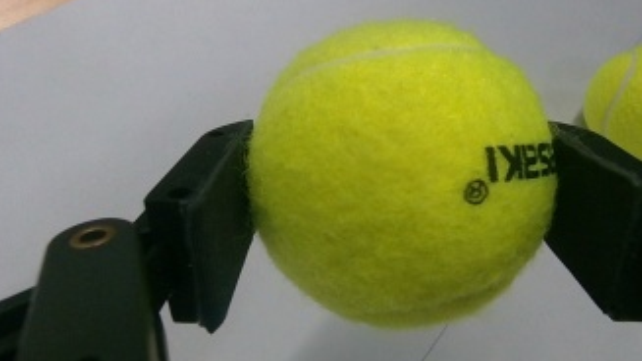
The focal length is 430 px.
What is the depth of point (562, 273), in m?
0.222
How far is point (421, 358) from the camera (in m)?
0.189
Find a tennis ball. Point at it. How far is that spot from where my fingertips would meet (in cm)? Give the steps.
Where the fingertips would meet: at (387, 170), depth ≈ 10.8 cm
Tennis ball: at (401, 179), depth ≈ 7.9 cm
Ahead = object depth − fingertip depth = 7.9 − 10.8 = -2.9 cm
Right of the fingertips ≈ 0.1 cm
Down from the fingertips ≈ 0.3 cm
Total distance = √(ahead² + right² + down²) = √((-2.9)² + 0.1² + 0.3²) = 2.9 cm
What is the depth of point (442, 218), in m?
0.080
